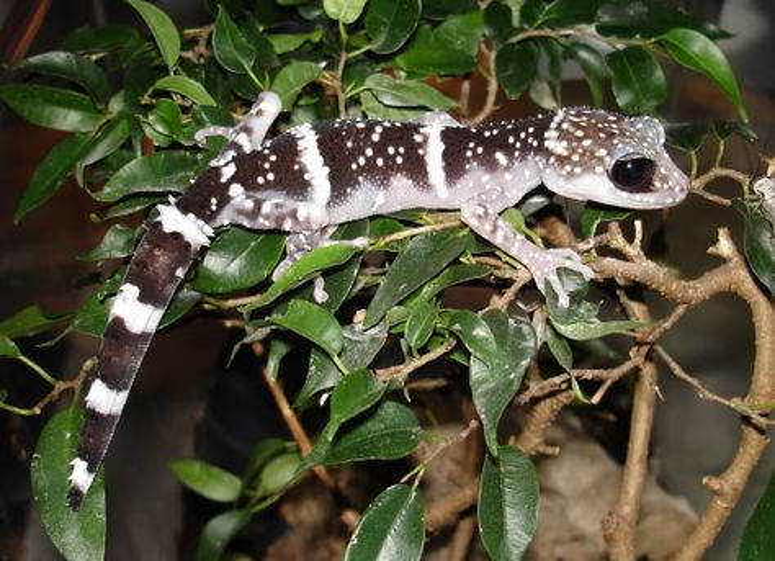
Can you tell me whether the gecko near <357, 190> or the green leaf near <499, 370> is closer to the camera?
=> green leaf
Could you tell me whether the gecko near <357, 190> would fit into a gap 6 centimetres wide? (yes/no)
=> Yes
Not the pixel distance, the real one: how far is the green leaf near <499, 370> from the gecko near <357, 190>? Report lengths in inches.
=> 4
